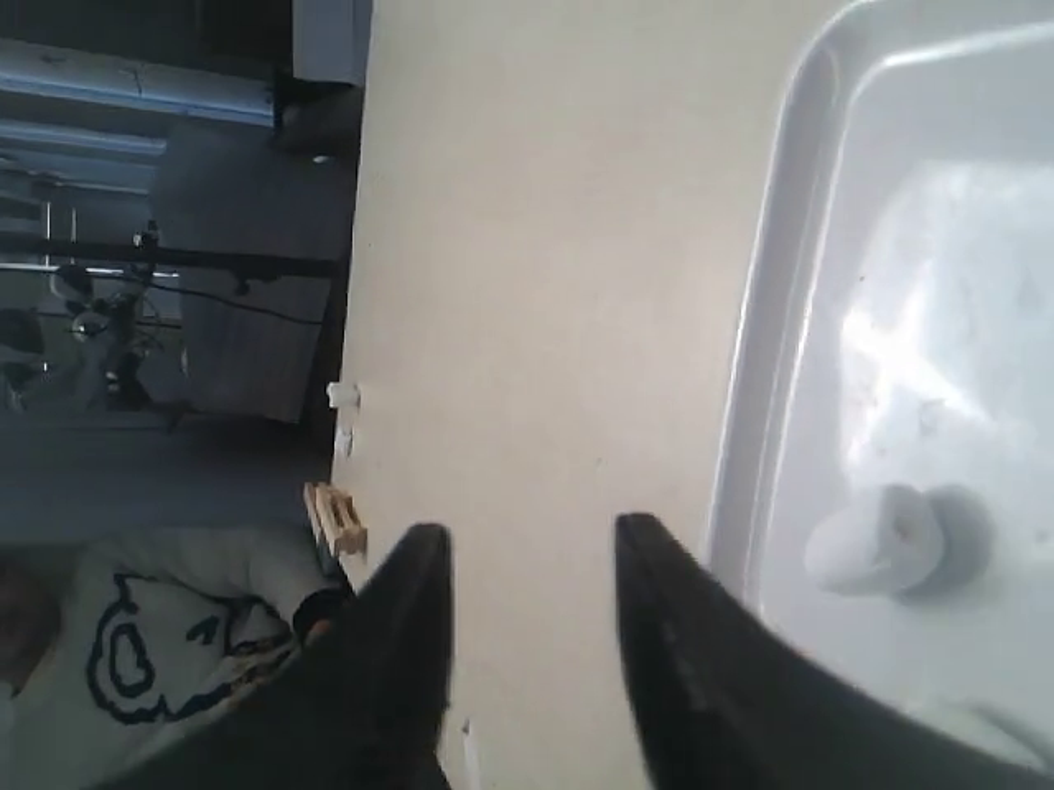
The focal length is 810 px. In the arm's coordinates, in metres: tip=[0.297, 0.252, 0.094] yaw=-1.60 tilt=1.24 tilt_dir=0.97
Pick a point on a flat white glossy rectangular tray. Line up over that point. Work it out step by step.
Flat white glossy rectangular tray: pixel (791, 329)
Spot straight below the gripper: (1044, 578)
Gap right in the image ~ -0.067 m
Gap up in the image ~ 0.063 m
Image right, in the arm's axes = (cos(yaw), sin(yaw)) = (cos(-1.60), sin(-1.60)) = (-0.029, -1.000)
Image up, in the arm's axes = (-sin(yaw), cos(yaw)) = (1.000, -0.029)
Move = gap right * image right + gap up * image up = -0.067 * (-0.029, -1.000) + 0.063 * (1.000, -0.029) = (0.065, 0.065) m
Target = tip + move = (0.297, 0.252) + (0.065, 0.065) = (0.362, 0.317) m
Length of the move = sqrt(0.065**2 + 0.065**2) = 0.092 m
Already lined up (within 0.02 m)? 0.092 >= 0.02, so no
